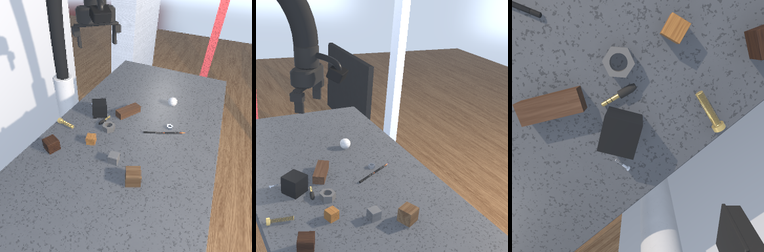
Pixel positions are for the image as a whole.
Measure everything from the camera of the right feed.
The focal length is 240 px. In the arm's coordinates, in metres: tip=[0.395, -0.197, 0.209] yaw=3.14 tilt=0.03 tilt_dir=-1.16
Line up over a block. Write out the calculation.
Block: pixel (675, 28)
Going straight down, the gripper lands at: (629, 94)
Error right in the picture ≈ 0.059 m
Error up in the picture ≈ 0.088 m
Picture right, in the arm's axes = (cos(yaw), sin(yaw)) = (cos(3.14), sin(3.14)) = (-1.000, 0.002)
Picture up, in the arm's axes = (-sin(yaw), cos(yaw)) = (-0.002, -1.000)
Move = error right * picture right + error up * picture up = 0.059 * (-1.000, 0.002) + 0.088 * (-0.002, -1.000) = (-0.059, -0.088) m
Goal = tip + move = (0.395, -0.197) + (-0.059, -0.088) = (0.336, -0.285) m
Length of the move = sqrt((-0.059)^2 + (-0.088)^2) = 0.106 m
Lined up before moving (within 0.02 m)? 0.106 >= 0.02, so no
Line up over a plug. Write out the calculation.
Plug: pixel (621, 94)
Going straight down, the gripper lands at: (629, 94)
Error right in the picture ≈ -0.012 m
Error up in the picture ≈ 0.003 m
Picture right, in the arm's axes = (cos(yaw), sin(yaw)) = (cos(3.14), sin(3.14)) = (-1.000, 0.002)
Picture up, in the arm's axes = (-sin(yaw), cos(yaw)) = (-0.002, -1.000)
Move = error right * picture right + error up * picture up = -0.012 * (-1.000, 0.002) + 0.003 * (-0.002, -1.000) = (0.012, -0.003) m
Goal = tip + move = (0.395, -0.197) + (0.012, -0.003) = (0.407, -0.200) m
Length of the move = sqrt(0.012^2 + (-0.003)^2) = 0.012 m
Lined up before moving (within 0.02 m)? 0.012 < 0.02, so yes
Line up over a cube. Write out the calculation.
Cube: pixel (620, 133)
Going straight down, the gripper lands at: (629, 94)
Error right in the picture ≈ -0.011 m
Error up in the picture ≈ -0.041 m
Picture right, in the arm's axes = (cos(yaw), sin(yaw)) = (cos(3.14), sin(3.14)) = (-1.000, 0.002)
Picture up, in the arm's axes = (-sin(yaw), cos(yaw)) = (-0.002, -1.000)
Move = error right * picture right + error up * picture up = -0.011 * (-1.000, 0.002) + (-0.041) * (-0.002, -1.000) = (0.011, 0.041) m
Goal = tip + move = (0.395, -0.197) + (0.011, 0.041) = (0.406, -0.156) m
Length of the move = sqrt(0.011^2 + 0.041^2) = 0.042 m
Lined up before moving (within 0.02 m)? 0.042 >= 0.02, so no
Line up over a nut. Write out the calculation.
Nut: pixel (608, 62)
Going straight down, the gripper lands at: (629, 94)
Error right in the picture ≈ -0.027 m
Error up in the picture ≈ 0.048 m
Picture right, in the arm's axes = (cos(yaw), sin(yaw)) = (cos(3.14), sin(3.14)) = (-1.000, 0.002)
Picture up, in the arm's axes = (-sin(yaw), cos(yaw)) = (-0.002, -1.000)
Move = error right * picture right + error up * picture up = -0.027 * (-1.000, 0.002) + 0.048 * (-0.002, -1.000) = (0.027, -0.048) m
Goal = tip + move = (0.395, -0.197) + (0.027, -0.048) = (0.422, -0.245) m
Length of the move = sqrt(0.027^2 + (-0.048)^2) = 0.055 m
Lined up before moving (within 0.02 m)? 0.055 >= 0.02, so no
